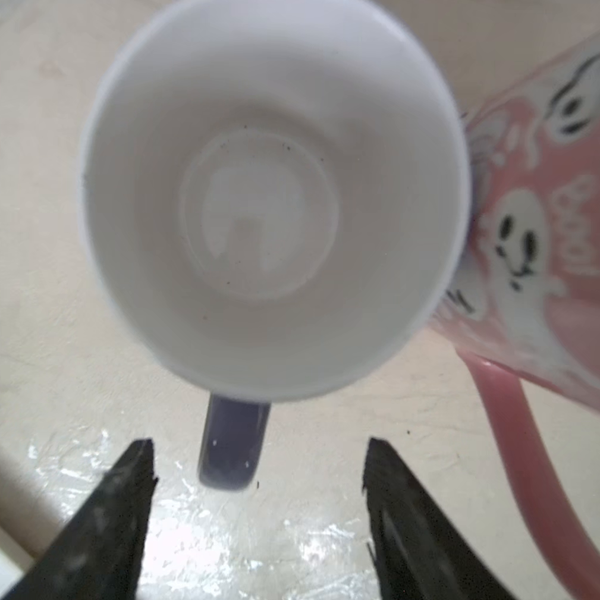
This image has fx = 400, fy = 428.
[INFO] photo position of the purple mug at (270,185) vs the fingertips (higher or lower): higher
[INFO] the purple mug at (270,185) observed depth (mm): 174
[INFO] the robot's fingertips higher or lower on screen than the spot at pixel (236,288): lower
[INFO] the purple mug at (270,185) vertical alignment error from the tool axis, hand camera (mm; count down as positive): -29
